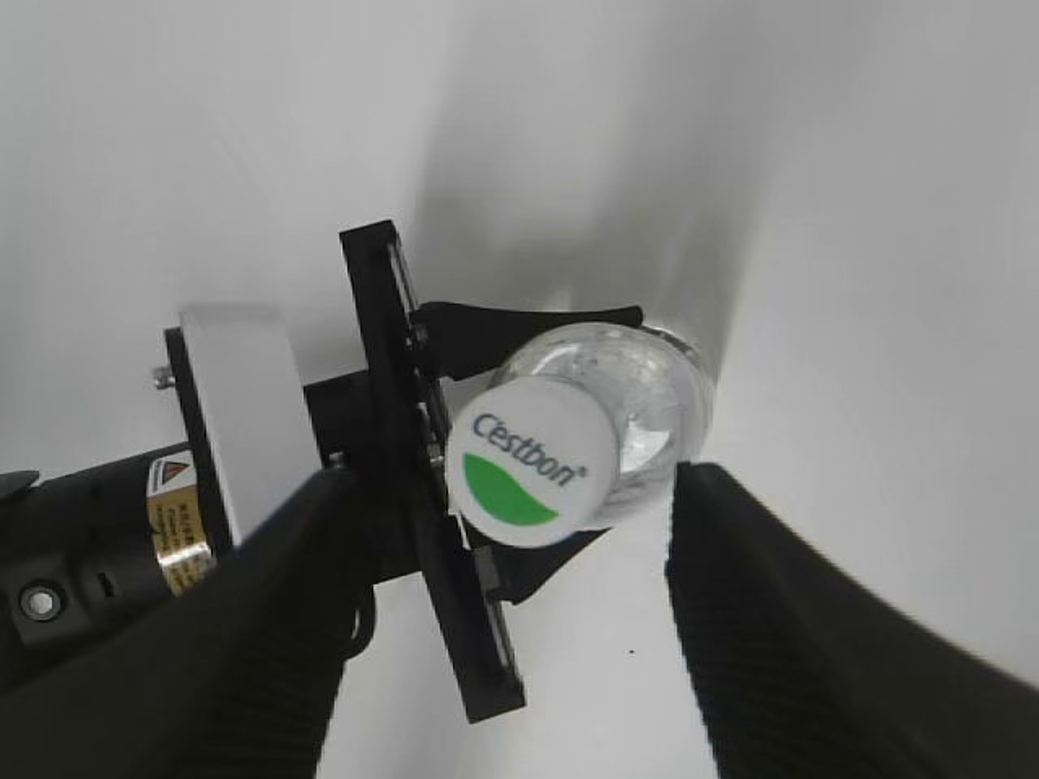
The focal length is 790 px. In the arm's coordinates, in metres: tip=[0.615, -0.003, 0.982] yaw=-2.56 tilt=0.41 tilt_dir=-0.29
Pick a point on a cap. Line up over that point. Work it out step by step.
Cap: pixel (531, 456)
Spot straight below the gripper: (558, 471)
Error right in the image ≈ -0.006 m
Error up in the image ≈ 0.002 m
Image right, in the arm's axes = (cos(yaw), sin(yaw)) = (cos(-2.56), sin(-2.56)) = (-0.836, -0.549)
Image up, in the arm's axes = (-sin(yaw), cos(yaw)) = (0.549, -0.836)
Move = error right · image right + error up · image up = -0.006 · (-0.836, -0.549) + 0.002 · (0.549, -0.836) = (0.006, 0.002) m
New position = tip + move = (0.615, -0.003) + (0.006, 0.002) = (0.621, -0.001) m
Distance to move = √(0.006² + 0.002²) = 0.006 m
Lined up already (within 0.02 m)? 0.006 < 0.02, so yes
